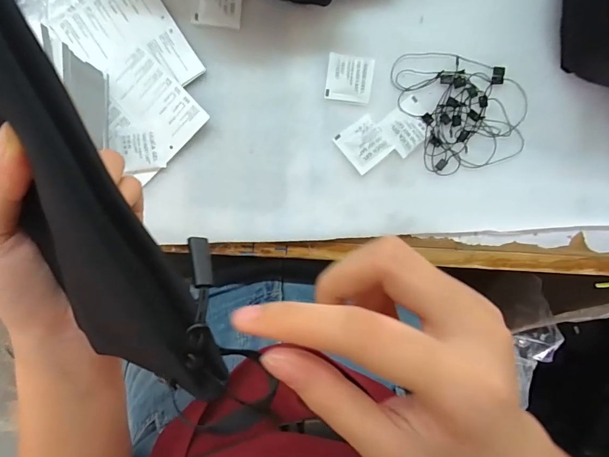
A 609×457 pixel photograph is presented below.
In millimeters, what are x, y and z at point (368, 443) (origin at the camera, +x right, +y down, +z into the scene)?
(23, 78, 138)

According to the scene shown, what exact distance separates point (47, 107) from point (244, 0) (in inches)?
10.00

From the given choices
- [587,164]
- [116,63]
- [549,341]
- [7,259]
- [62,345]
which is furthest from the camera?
[549,341]

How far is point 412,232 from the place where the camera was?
1.164 feet

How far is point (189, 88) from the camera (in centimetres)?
32.6

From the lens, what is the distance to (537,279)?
1.784ft

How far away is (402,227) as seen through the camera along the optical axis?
353 mm

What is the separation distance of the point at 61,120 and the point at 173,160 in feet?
0.659

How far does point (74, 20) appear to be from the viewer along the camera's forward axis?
315 millimetres

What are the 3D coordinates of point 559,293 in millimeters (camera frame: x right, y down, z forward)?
(351, 89, 528)

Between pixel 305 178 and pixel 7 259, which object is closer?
pixel 7 259

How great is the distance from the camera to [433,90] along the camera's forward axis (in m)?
0.344

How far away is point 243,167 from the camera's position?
1.098 feet

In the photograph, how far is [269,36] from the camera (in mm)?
331

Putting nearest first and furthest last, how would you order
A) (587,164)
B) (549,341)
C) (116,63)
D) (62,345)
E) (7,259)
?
(7,259) < (62,345) < (116,63) < (587,164) < (549,341)

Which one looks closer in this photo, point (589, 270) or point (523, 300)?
point (589, 270)

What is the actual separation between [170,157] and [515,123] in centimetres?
31.6

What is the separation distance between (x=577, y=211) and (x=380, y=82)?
0.223m

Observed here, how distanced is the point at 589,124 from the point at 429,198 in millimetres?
164

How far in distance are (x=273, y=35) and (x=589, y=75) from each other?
0.287 m

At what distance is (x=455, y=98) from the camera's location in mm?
345

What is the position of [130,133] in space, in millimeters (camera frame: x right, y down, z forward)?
(-153, -83, 323)

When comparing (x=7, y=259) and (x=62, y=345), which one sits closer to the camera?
(x=7, y=259)
